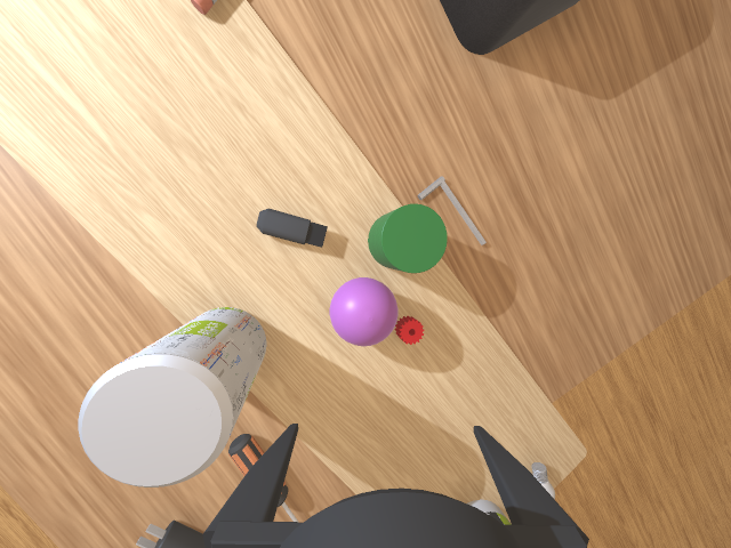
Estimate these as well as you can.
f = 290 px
the can near [173, 401] to the bulb near [541, 477] straight line: 0.356 m
range to the plug near [290, 227]: 0.242 m
distance between the hex key near [455, 203] and the cylinder near [408, 239]: 0.089 m
nearer to lens (the point at [345, 223] / the can near [173, 401]): The can near [173, 401]
est. distance the point at [335, 260] to the screwdriver near [246, 458]: 0.184 m
real distance the gear near [412, 333] to the plug near [290, 227]: 0.144 m
line length the ball near [363, 312] to the point at [175, 170]: 0.189 m
the cylinder near [408, 239] camera range: 0.222 m
